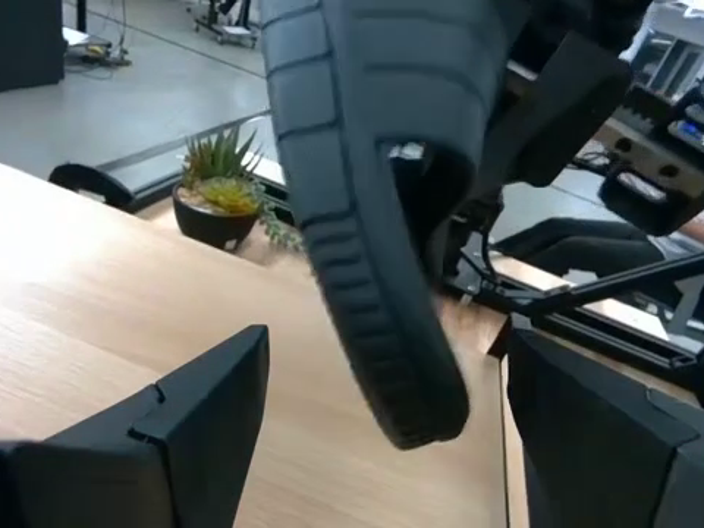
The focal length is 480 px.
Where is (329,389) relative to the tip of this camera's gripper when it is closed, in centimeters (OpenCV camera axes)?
(-2.1, 4.1, 12.1)

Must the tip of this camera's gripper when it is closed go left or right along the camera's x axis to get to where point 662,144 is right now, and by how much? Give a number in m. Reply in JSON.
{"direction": "right", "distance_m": 0.107}

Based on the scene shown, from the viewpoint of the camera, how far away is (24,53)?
2.955m

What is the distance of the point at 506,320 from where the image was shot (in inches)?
24.20

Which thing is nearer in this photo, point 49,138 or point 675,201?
point 675,201

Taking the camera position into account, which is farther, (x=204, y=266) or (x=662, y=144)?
(x=204, y=266)

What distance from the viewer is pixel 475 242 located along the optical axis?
0.661m

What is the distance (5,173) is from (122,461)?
0.340 meters

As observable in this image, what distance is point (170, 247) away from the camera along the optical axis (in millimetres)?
293

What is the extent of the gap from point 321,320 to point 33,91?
3.604 meters

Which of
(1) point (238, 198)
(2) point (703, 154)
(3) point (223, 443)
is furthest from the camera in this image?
(1) point (238, 198)

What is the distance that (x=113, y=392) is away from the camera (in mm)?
194

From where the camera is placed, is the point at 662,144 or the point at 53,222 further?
the point at 53,222

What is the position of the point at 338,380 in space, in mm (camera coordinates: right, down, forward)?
(-7, 58, 237)

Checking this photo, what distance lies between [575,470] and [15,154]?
289.2 cm

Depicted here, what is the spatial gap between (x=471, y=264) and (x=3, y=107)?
124.27 inches

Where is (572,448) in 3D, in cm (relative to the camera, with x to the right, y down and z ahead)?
(3.7, 3.1, 7.8)

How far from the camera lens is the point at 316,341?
25.7 cm

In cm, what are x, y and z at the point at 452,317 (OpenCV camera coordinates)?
(12.4, 6.6, 58.9)

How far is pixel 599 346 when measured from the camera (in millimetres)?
615

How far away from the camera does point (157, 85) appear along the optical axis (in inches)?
148.76

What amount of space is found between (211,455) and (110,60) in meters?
4.566

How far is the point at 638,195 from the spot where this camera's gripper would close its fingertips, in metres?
0.136

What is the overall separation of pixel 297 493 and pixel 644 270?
1.757 ft

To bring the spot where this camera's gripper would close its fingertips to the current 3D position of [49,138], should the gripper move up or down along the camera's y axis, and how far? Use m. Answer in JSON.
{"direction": "up", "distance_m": 0.702}

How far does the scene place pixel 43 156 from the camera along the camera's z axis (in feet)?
7.883

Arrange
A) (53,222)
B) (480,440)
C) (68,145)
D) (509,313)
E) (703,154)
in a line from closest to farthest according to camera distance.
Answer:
(703,154) → (480,440) → (53,222) → (509,313) → (68,145)
